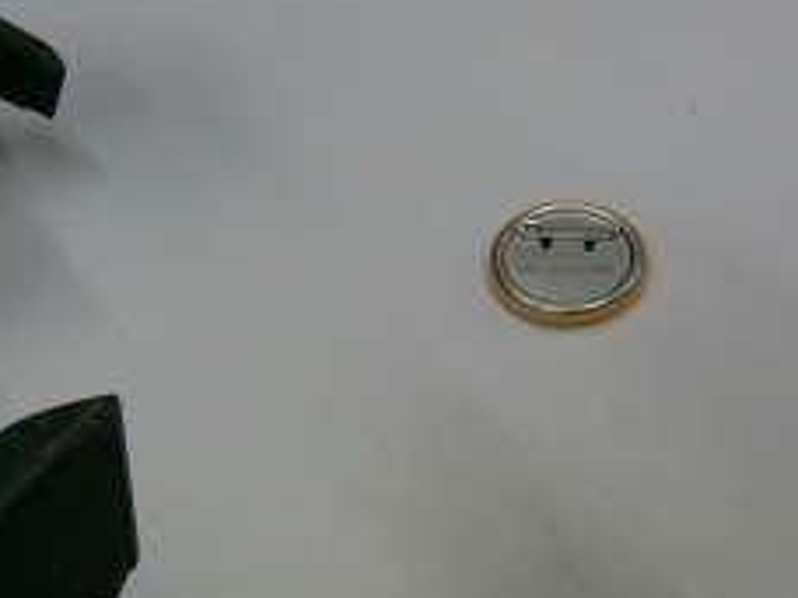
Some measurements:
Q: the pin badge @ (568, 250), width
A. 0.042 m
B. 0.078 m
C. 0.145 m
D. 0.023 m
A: A. 0.042 m
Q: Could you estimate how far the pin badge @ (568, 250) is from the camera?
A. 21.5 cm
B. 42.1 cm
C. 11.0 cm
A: A. 21.5 cm
